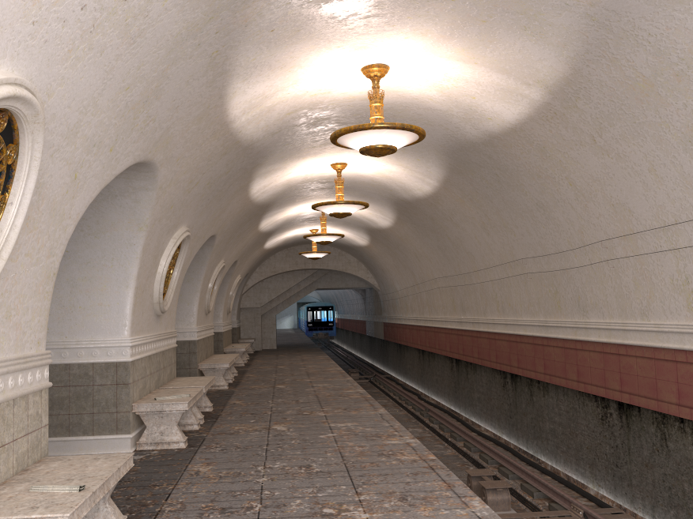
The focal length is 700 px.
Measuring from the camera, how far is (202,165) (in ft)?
26.3

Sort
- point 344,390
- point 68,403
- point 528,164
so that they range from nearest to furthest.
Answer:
1. point 68,403
2. point 528,164
3. point 344,390

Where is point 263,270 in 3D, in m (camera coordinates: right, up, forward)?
(-3.13, -0.41, 26.28)

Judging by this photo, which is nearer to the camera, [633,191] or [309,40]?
[309,40]

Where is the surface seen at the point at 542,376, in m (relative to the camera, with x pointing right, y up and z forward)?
(2.98, -1.78, 10.74)

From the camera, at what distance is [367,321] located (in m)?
32.5

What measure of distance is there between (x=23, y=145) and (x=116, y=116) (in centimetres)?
125

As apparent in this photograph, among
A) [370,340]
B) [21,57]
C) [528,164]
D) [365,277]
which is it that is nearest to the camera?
[21,57]

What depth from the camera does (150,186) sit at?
6953mm

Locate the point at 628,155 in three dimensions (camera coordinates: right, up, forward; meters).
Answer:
(2.72, 1.01, 6.81)

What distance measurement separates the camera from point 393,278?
74.7 ft

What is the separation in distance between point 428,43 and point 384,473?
404 cm

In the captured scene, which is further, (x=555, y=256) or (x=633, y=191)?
(x=555, y=256)

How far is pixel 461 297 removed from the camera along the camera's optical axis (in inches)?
598

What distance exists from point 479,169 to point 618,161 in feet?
10.2

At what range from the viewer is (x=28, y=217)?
4.25 metres

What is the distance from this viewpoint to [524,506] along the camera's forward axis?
9.09 m

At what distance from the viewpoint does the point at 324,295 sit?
56400 millimetres

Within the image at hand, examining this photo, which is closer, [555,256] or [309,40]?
[309,40]

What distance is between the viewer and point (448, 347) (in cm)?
1679

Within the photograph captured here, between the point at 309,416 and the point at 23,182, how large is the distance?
259 inches

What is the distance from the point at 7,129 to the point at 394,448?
507 centimetres

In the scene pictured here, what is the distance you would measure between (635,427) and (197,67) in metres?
6.26
